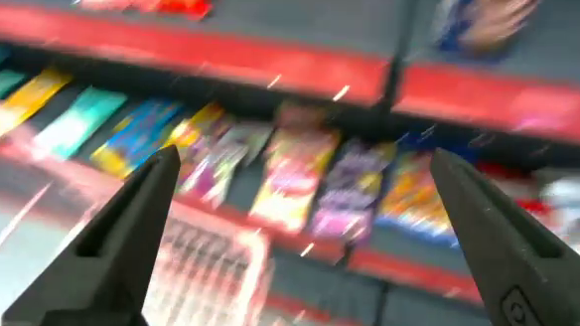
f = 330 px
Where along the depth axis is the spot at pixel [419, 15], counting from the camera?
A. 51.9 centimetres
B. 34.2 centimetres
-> B.
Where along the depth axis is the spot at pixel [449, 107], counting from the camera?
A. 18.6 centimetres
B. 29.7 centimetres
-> B.
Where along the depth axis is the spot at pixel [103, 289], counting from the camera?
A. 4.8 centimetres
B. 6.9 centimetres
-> B.
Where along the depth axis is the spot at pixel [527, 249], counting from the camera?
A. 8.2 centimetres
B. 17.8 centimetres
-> A.
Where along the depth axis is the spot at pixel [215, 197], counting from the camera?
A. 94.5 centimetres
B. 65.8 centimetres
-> B.
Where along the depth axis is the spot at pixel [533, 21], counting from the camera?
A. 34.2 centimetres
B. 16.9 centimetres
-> A.
